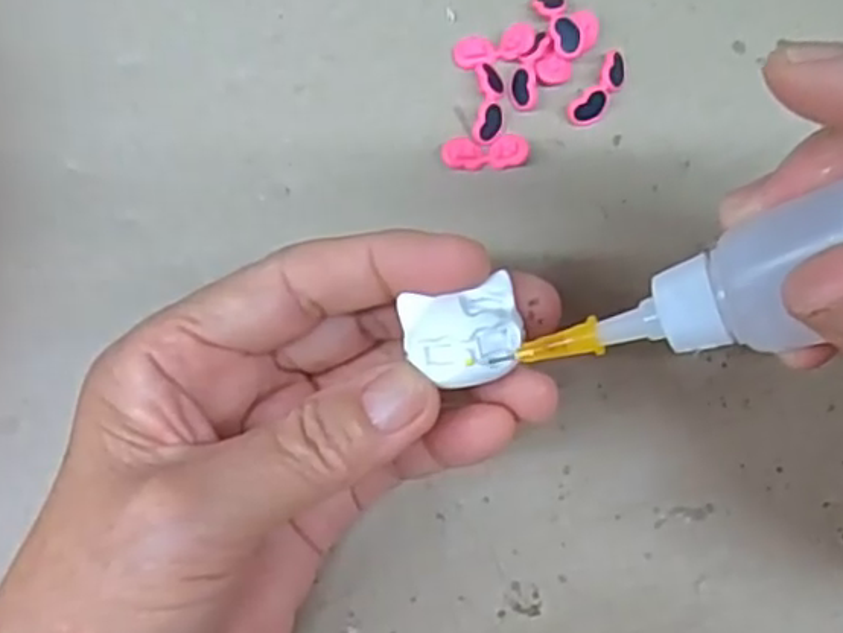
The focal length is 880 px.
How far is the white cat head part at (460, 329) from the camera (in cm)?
18.6
